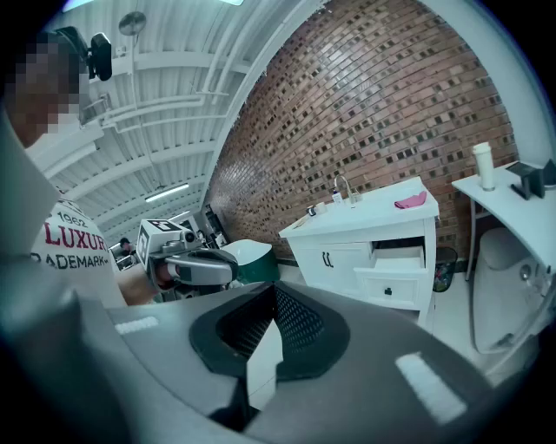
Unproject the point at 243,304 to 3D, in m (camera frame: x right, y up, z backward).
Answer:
(-0.019, -0.052, -0.066)

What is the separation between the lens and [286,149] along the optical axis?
4.967ft

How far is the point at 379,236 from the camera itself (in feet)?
1.931

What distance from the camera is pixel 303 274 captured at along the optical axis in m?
1.178

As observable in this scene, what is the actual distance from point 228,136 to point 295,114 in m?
1.626

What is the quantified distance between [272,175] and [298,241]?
1.127 m

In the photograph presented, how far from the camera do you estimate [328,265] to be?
0.917m

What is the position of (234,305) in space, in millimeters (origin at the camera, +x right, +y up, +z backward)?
(-24, -50, -63)

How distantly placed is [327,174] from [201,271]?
4.557 ft

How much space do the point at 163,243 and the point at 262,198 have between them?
202.9 cm

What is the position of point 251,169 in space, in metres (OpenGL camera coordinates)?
(-0.425, 0.784, -2.122)

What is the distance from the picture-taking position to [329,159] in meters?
1.206

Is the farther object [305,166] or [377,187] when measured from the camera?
[305,166]

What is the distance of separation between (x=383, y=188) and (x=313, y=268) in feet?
3.030

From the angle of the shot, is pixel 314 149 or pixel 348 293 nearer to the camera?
pixel 348 293

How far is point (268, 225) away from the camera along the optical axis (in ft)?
7.494

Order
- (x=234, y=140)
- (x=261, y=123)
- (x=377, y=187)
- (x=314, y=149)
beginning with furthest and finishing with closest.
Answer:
(x=234, y=140), (x=261, y=123), (x=314, y=149), (x=377, y=187)

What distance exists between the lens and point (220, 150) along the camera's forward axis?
104.34 inches

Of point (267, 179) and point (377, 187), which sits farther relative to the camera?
point (267, 179)

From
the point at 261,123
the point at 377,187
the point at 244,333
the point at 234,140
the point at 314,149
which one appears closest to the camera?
the point at 244,333

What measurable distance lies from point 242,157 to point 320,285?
7.324 ft

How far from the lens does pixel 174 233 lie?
17.1 centimetres

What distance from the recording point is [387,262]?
1.897 feet
